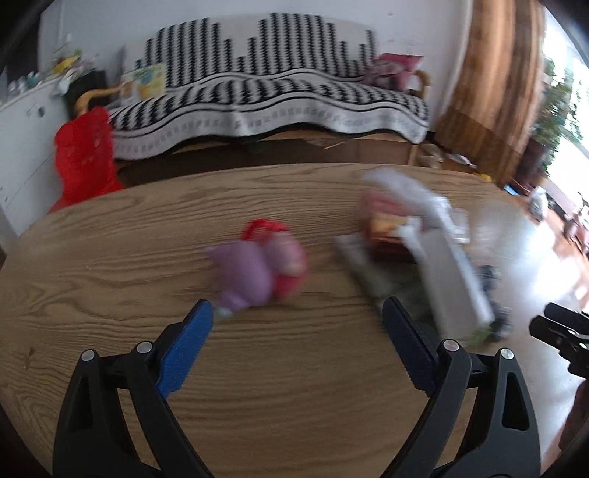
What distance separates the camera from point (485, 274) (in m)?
0.152

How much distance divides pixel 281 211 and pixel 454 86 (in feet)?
7.428

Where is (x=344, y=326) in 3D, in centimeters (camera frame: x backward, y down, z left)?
(-16.6, 7.0, -3.9)

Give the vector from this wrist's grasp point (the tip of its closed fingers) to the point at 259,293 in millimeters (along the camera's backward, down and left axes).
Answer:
(-27, 5, 25)

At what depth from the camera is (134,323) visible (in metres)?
0.150

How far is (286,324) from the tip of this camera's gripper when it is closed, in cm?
4.8

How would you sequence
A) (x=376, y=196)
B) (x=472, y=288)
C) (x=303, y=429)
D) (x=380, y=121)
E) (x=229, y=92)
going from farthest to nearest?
(x=380, y=121)
(x=229, y=92)
(x=376, y=196)
(x=472, y=288)
(x=303, y=429)

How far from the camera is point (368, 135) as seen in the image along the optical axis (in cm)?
87.2

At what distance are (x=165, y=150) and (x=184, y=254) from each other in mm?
726

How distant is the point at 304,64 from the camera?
100.6cm

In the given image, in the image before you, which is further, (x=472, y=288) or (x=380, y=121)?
(x=380, y=121)

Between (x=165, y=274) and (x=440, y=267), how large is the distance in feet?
0.779

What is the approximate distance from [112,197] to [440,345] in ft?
1.376

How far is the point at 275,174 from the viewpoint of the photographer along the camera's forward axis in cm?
30.9

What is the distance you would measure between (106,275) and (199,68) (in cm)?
124.3

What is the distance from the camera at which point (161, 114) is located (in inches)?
25.02

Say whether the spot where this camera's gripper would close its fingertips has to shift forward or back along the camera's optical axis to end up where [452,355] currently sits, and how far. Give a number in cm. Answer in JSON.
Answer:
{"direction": "back", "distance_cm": 7.2}

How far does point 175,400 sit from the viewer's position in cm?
11.4

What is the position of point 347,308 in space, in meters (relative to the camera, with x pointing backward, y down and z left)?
(-0.177, 0.058, -0.043)

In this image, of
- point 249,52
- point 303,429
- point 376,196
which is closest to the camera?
point 303,429

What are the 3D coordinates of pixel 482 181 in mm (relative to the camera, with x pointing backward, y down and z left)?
(-376, -131, -433)

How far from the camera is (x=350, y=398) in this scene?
0.125 metres

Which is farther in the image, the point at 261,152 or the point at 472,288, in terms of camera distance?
the point at 261,152

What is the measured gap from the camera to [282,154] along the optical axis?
4.291 feet

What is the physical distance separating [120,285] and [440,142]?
2375 millimetres

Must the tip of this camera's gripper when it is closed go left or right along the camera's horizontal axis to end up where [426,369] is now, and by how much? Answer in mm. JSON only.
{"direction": "right", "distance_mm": 47}

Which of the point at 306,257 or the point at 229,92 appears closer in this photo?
the point at 306,257
